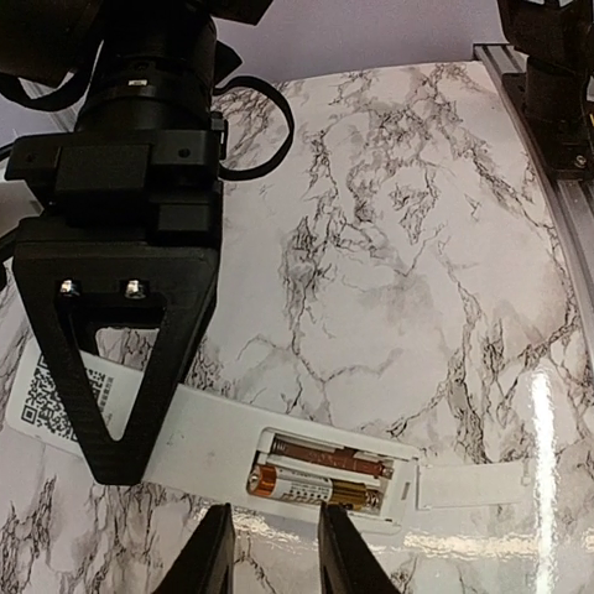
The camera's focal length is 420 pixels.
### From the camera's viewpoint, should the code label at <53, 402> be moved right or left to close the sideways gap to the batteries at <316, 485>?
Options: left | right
right

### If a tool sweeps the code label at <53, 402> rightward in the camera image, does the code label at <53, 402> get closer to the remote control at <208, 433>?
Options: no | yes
yes

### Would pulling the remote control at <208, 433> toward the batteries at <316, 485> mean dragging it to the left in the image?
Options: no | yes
no

